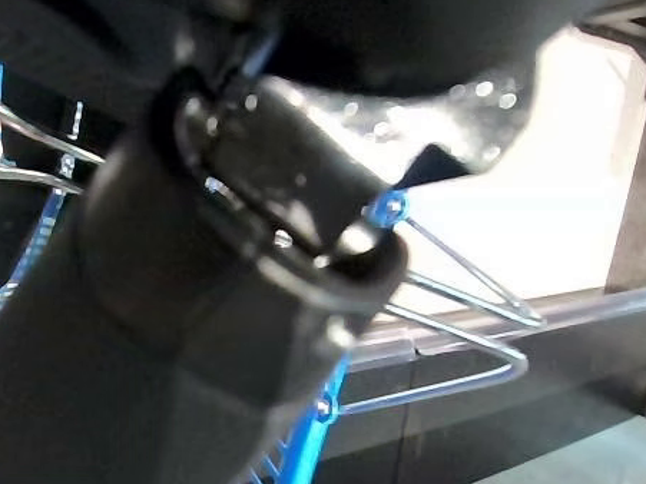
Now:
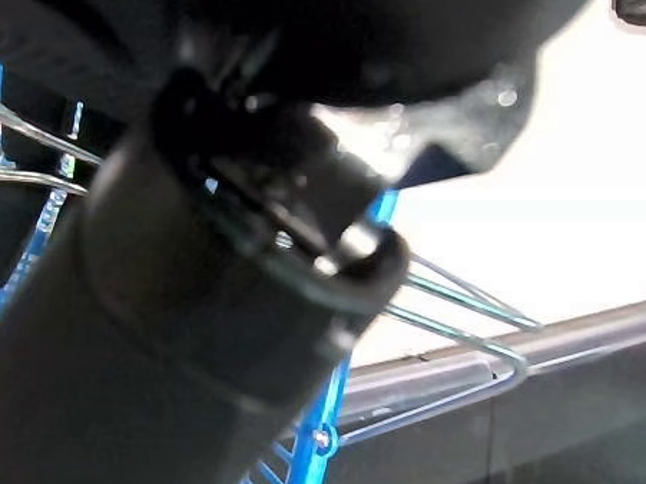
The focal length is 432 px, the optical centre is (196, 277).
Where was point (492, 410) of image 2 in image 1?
[410, 380]
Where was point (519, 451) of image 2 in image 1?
[432, 418]
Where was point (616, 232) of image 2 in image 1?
[544, 227]
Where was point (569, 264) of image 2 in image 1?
[498, 253]
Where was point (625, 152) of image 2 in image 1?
[562, 153]
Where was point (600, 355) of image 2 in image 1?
[512, 338]
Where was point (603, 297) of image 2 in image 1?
[526, 285]
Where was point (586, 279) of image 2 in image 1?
[512, 269]
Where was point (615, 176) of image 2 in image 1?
[549, 175]
